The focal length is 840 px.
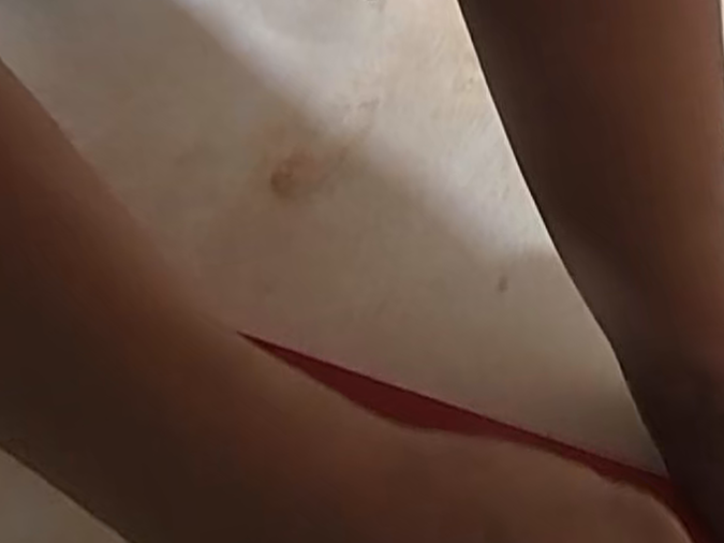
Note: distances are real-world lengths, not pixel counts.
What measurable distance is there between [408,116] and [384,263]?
0.290 feet

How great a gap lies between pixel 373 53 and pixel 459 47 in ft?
0.154

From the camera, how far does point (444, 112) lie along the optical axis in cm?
42.0

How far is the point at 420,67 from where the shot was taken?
44.1 centimetres

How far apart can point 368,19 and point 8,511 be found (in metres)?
0.299

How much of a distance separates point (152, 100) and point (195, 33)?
0.182 ft

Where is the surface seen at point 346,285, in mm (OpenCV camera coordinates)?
(-6, 6, 366)

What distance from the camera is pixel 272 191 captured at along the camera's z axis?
0.400m

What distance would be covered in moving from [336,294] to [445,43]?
171mm

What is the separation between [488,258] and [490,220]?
22mm

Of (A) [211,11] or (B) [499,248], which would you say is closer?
(B) [499,248]

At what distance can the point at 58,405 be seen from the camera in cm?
21.8

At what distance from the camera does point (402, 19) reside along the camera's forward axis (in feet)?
1.533

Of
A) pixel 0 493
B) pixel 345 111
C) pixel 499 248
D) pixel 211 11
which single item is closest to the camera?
pixel 0 493

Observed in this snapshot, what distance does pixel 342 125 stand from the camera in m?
0.420

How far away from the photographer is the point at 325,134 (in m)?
0.418

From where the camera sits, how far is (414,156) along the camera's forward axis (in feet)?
1.331

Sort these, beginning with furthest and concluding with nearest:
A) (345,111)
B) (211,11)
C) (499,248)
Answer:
(211,11) > (345,111) > (499,248)

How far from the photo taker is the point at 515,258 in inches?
14.55

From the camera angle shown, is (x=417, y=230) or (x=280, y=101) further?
(x=280, y=101)

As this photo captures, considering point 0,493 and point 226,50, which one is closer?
point 0,493

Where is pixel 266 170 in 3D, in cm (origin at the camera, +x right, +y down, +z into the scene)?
(-4.4, -4.8, 40.8)

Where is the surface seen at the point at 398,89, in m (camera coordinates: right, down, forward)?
(0.019, -0.093, 0.430)
